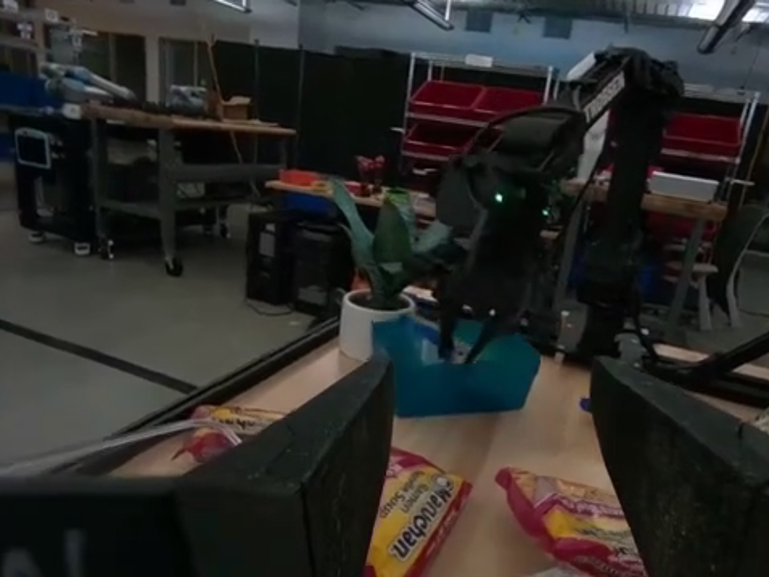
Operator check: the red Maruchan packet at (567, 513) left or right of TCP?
Right.
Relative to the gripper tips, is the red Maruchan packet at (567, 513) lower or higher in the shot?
Lower.
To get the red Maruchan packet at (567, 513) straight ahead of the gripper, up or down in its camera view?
Down.
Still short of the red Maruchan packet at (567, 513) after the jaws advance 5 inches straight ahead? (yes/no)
Yes.
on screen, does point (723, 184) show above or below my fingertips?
Above.
